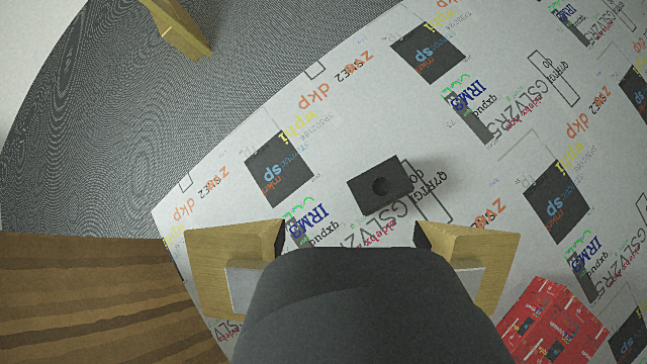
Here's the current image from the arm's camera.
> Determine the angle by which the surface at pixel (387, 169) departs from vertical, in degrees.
90
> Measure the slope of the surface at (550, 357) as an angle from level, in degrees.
0
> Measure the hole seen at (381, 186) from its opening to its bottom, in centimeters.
0.6
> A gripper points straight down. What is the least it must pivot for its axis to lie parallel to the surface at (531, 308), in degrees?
0
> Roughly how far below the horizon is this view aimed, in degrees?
72
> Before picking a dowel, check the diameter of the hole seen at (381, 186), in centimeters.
2.3
